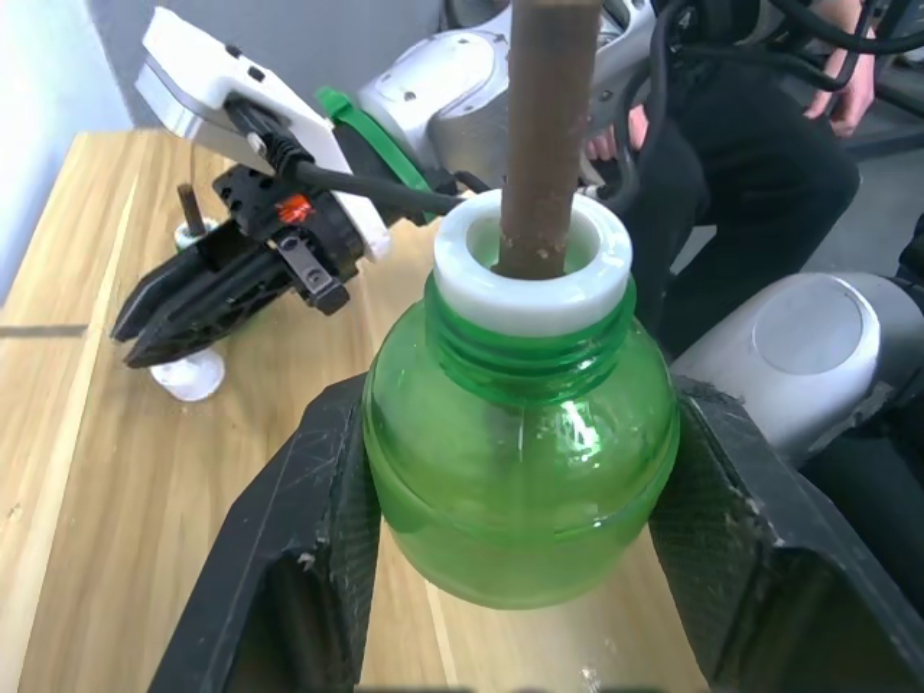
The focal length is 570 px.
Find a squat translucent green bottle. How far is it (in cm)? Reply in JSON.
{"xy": [521, 432], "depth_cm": 6.3}
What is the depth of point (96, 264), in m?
0.34
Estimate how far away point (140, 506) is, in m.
0.23
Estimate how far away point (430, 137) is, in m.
0.23
